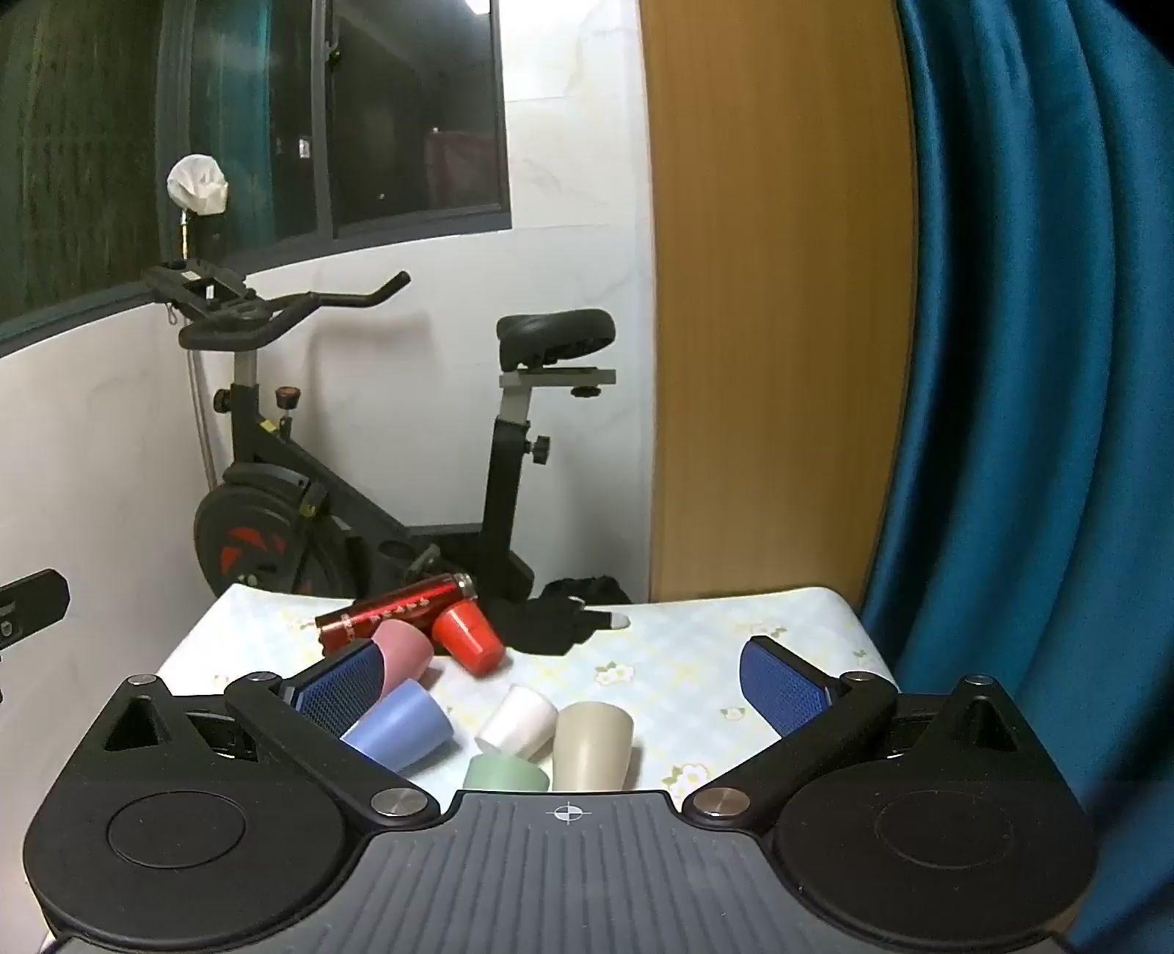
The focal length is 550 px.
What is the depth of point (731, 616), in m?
0.693
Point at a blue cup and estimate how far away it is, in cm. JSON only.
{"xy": [405, 723], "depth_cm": 47.3}
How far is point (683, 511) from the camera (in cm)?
66.5
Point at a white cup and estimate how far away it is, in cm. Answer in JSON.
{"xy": [519, 726], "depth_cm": 48.2}
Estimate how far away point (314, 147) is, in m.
0.911
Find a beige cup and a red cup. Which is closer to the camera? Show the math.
Beige cup: at (593, 733), depth ≈ 45.7 cm
Red cup: at (462, 627), depth ≈ 61.1 cm
Depths: 45.7 < 61.1
Answer: beige cup
